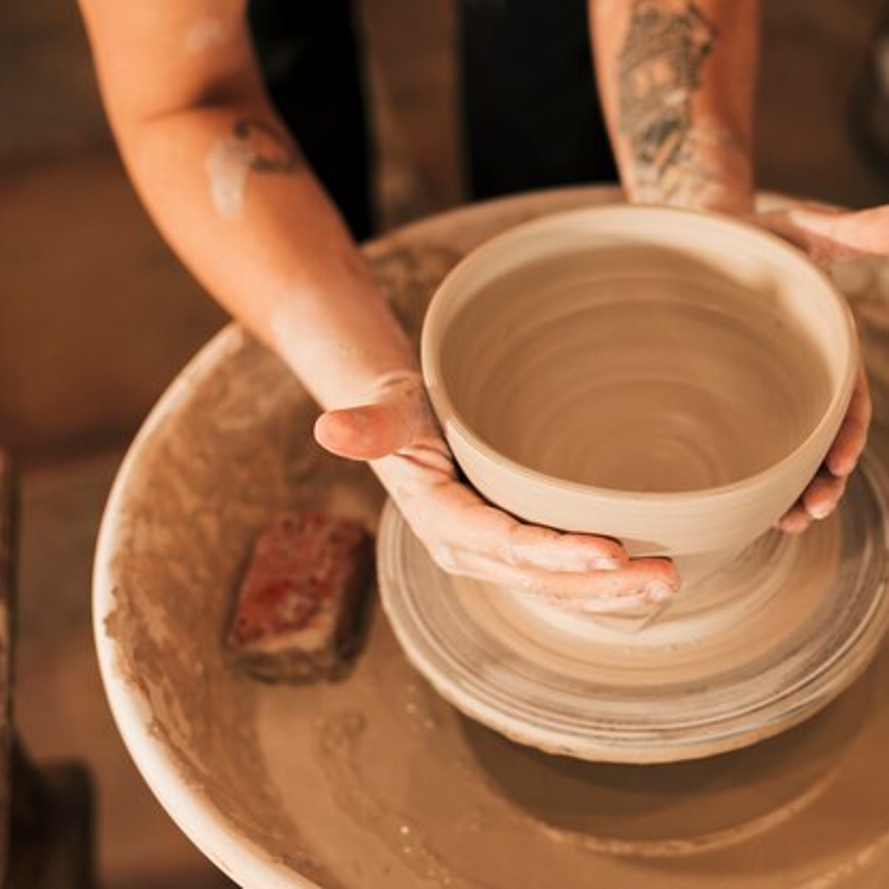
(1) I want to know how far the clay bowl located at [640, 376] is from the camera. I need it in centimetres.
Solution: 97.0
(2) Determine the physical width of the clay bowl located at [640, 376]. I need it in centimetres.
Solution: 19.5
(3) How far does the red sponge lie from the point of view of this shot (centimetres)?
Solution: 98.4
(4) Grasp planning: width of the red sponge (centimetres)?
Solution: 6.1
